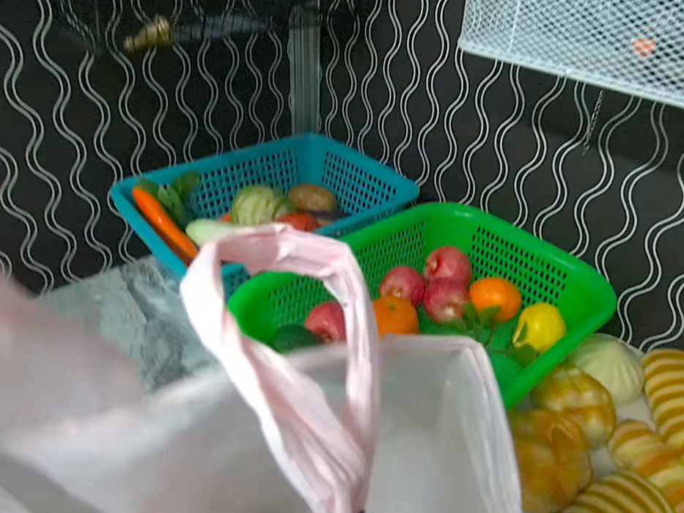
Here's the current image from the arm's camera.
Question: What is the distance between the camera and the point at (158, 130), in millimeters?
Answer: 729

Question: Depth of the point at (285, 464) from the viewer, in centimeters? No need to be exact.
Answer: 9

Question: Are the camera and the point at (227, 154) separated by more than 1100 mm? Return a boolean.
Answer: False

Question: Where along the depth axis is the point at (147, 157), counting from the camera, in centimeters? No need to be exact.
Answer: 73

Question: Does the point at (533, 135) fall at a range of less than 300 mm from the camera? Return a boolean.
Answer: False

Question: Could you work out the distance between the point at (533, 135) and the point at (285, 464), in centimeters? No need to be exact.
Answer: 59

